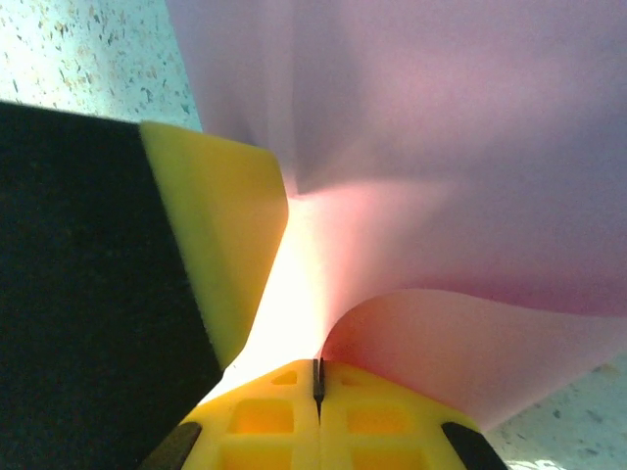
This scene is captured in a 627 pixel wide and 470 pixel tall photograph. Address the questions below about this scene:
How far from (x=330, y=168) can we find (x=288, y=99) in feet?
0.056

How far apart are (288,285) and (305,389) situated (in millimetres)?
30

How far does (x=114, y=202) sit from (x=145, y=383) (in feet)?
0.075

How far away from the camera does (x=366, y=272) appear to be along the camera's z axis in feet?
0.268

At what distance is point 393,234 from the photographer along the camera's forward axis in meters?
0.075

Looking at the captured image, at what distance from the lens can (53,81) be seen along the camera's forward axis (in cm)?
14.5

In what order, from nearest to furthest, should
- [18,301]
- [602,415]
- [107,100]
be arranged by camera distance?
[18,301]
[602,415]
[107,100]

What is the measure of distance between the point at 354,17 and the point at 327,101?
1.5 centimetres

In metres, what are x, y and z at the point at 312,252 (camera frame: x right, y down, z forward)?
(-0.001, 0.003, 0.089)

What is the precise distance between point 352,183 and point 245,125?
31 mm

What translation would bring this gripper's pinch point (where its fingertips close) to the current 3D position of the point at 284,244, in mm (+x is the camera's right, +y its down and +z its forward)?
(-9, -33, 2)

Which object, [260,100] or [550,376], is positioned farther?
[260,100]

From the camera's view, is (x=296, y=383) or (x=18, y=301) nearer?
(x=18, y=301)

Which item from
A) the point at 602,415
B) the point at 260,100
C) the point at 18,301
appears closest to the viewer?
the point at 18,301

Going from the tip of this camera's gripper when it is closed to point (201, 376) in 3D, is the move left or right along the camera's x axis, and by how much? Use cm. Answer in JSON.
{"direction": "left", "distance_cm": 1.7}

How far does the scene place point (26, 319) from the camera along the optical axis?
0.039m

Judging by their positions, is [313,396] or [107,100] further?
[107,100]

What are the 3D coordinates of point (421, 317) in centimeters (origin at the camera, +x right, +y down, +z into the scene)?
(2.1, 1.6, 7.7)

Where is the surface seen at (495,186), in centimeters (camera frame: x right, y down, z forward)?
(2.8, -0.8, 6.0)

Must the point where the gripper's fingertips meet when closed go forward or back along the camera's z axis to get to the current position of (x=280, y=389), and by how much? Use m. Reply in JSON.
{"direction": "back", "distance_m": 0.019}

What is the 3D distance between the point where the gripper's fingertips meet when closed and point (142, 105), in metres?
0.093

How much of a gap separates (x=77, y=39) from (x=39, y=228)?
119 mm

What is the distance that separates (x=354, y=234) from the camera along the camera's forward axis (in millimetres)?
80

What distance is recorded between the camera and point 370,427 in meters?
0.071

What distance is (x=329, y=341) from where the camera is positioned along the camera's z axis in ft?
0.312

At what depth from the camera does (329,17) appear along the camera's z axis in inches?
2.69

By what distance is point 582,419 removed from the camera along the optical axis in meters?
0.063
